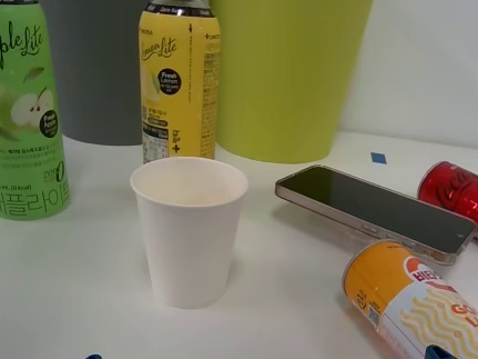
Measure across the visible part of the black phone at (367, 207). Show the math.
Real span ≈ 16.0 cm
Edge pixels: (286, 177), (466, 245)
Span in the image = √((466 − 286)² + (245 − 177)²) = 192 px
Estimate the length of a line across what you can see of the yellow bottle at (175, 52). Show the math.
Real span ≈ 6.1 cm
Edge pixels: (140, 54), (219, 51)
Span in the image = √((219 − 140)² + (54 − 51)²) = 79 px
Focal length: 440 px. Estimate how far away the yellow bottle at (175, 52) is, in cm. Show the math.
Distance from the camera = focal length × real span / span in the image = 440 × 6.1 / 79 = 34.0 cm
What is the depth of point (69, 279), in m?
0.303
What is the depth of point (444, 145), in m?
0.667
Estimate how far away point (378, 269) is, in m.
0.269
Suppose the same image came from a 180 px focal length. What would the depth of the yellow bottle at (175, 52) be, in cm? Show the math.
Distance from the camera = focal length × real span / span in the image = 180 × 6.1 / 79 = 13.9 cm
